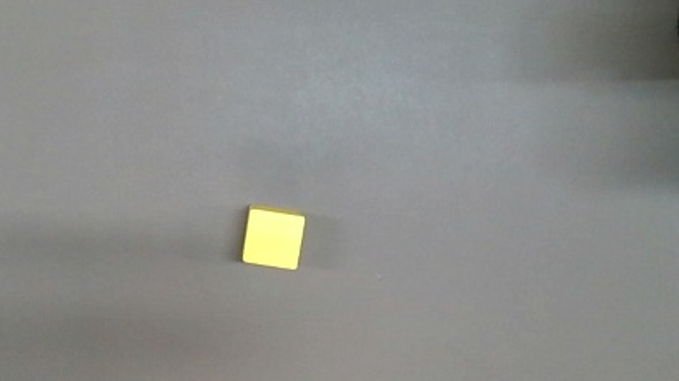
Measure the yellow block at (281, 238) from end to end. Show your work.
True span: about 5.2 cm
Edges: (245, 233), (302, 242)
Apparent span = sqrt((302 - 245)^2 + (242 - 233)^2) = 58 px
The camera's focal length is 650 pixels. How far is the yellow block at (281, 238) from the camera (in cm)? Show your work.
Distance from the camera = focal length * true span / apparent span = 650 * 5.2 / 58 = 58.3 cm
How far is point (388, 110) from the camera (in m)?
0.60
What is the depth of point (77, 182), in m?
0.62
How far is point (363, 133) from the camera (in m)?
0.61
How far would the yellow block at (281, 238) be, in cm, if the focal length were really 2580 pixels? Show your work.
Distance from the camera = focal length * true span / apparent span = 2580 * 5.2 / 58 = 231.3 cm
